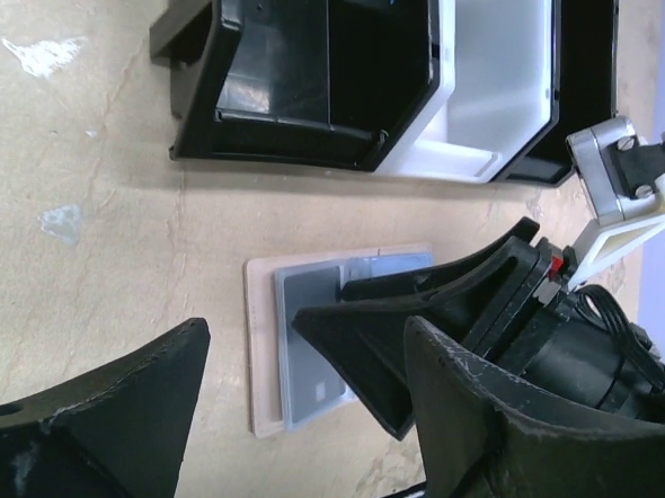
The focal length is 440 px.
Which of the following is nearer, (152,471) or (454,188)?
(152,471)

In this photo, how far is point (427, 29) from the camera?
215mm

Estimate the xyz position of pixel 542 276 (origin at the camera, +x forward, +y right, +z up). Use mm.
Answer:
(160, 77, -10)

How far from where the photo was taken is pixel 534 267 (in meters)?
0.160

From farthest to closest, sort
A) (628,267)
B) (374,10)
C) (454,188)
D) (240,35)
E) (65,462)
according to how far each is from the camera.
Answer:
(628,267) > (454,188) > (374,10) > (240,35) > (65,462)

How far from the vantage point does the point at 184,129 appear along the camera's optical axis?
17.7 centimetres

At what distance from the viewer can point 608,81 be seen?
36.9cm

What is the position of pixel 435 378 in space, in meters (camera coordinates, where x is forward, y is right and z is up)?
(0.107, 0.025, -0.032)

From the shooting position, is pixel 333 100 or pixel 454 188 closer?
pixel 333 100

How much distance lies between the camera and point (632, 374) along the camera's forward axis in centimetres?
17.9

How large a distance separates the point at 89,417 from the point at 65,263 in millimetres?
142

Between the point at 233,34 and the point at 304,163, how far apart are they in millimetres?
84

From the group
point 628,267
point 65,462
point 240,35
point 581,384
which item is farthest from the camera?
point 628,267

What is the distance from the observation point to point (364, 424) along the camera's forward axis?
1.013 ft

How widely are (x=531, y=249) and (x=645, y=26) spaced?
0.674 metres

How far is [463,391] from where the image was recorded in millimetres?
85

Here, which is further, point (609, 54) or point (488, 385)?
point (609, 54)

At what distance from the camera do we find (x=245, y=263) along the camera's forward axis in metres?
0.244

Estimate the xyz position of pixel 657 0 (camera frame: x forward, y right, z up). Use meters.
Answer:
(0.656, 0.486, 0.371)

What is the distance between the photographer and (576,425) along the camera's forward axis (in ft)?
0.198

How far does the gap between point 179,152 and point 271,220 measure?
79 millimetres

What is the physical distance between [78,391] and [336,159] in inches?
7.11

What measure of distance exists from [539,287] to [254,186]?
0.154m
